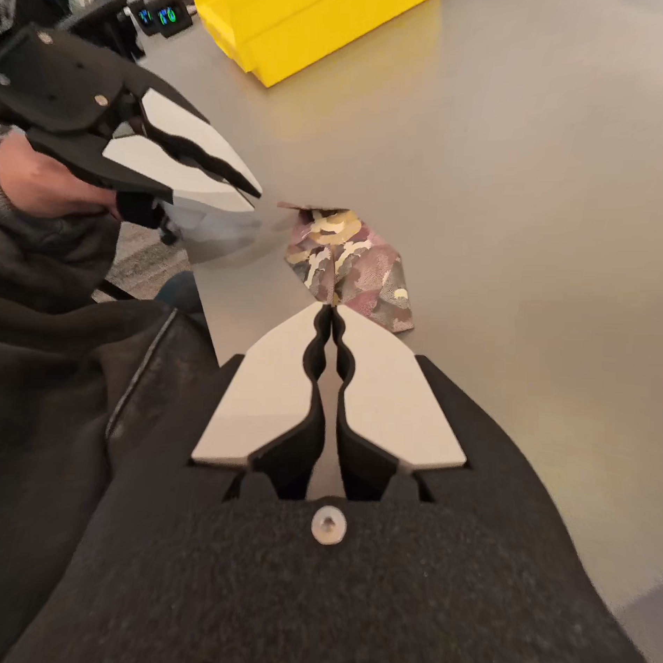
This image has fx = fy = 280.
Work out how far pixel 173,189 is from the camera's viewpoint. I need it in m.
0.186 metres.
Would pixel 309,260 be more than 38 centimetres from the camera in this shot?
No.
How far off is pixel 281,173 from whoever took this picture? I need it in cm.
28.6 centimetres.
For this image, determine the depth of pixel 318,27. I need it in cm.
33.6 centimetres.
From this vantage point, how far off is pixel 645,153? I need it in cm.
19.9 centimetres.
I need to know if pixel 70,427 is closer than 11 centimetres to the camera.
No.
